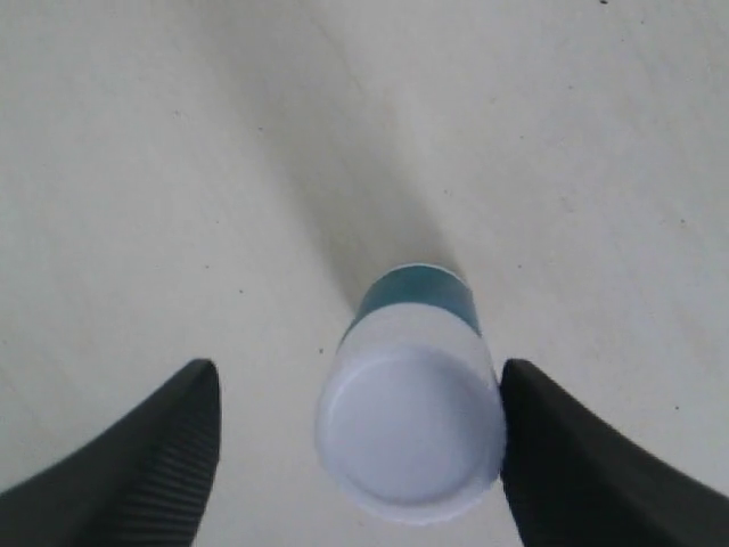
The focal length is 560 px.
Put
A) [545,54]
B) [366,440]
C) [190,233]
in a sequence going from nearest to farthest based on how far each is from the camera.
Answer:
1. [366,440]
2. [545,54]
3. [190,233]

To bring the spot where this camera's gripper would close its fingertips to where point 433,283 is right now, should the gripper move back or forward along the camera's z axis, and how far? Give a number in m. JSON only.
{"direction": "forward", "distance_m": 0.025}

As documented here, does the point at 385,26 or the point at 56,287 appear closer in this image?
the point at 385,26

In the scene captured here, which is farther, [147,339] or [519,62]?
[147,339]

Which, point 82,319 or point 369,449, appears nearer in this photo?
point 369,449

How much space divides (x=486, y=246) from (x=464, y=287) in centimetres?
1.5

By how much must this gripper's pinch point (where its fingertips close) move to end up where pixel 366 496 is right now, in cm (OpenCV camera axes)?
(0.1, 1.3, -1.7)

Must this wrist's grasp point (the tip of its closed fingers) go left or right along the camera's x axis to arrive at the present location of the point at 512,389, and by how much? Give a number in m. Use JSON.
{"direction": "right", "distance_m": 0.028}

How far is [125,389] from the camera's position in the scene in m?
0.19

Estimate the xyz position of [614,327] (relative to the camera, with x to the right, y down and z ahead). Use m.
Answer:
(0.073, 0.022, 0.163)

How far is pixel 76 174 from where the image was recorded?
0.18 meters

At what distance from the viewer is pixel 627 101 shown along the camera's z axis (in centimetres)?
15.5

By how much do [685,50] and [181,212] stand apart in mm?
151

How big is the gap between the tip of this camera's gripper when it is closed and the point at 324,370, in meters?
0.06

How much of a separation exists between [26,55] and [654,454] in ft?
0.74

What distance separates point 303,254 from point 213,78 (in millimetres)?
59

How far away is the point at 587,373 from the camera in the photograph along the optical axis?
6.55 inches

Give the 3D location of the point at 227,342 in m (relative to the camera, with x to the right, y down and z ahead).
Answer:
(-0.044, 0.030, 0.182)

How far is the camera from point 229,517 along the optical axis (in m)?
0.19

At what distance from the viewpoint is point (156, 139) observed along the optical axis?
0.17 meters

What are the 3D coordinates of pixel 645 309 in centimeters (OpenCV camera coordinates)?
(8.0, 1.7, 16.1)

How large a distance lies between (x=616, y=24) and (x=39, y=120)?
0.17 m

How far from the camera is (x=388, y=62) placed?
0.531 feet

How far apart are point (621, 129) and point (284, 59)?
0.10 meters

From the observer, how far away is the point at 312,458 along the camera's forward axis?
0.606 ft

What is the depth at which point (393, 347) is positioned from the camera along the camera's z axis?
99mm

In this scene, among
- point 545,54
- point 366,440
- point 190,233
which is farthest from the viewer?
point 190,233
